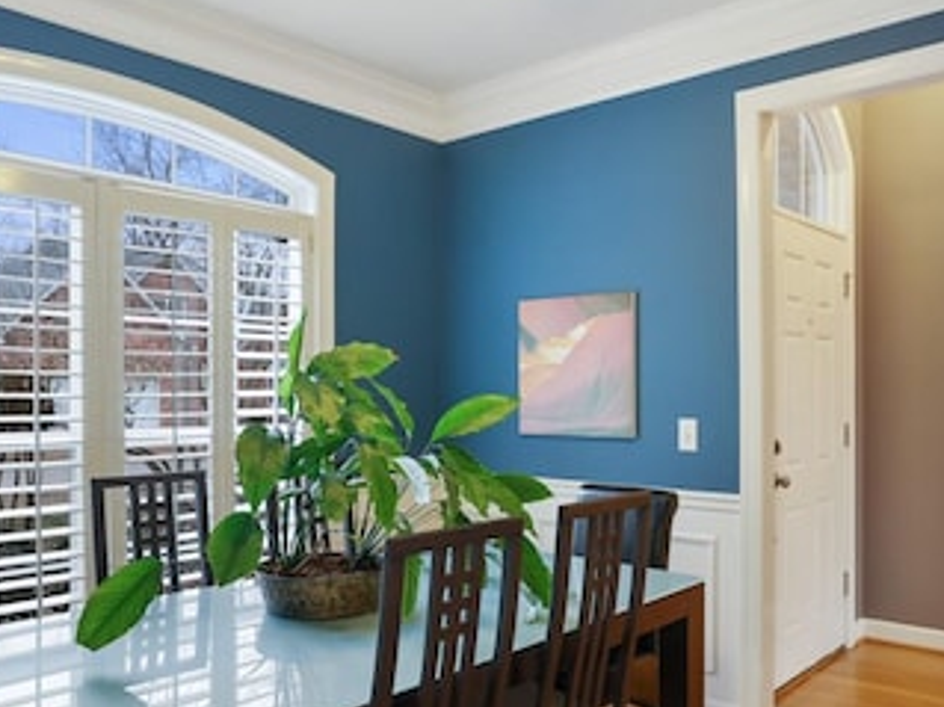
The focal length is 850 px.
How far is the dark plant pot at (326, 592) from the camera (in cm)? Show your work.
Edges: (263, 597), (379, 594)
Actual size ≈ 30.3 cm
Size in pixels = √((379 − 263)² + (597 − 594)²) = 116 px
Distance = focal length × actual size / size in pixels = 850 × 30.3 / 116 = 222.0 cm
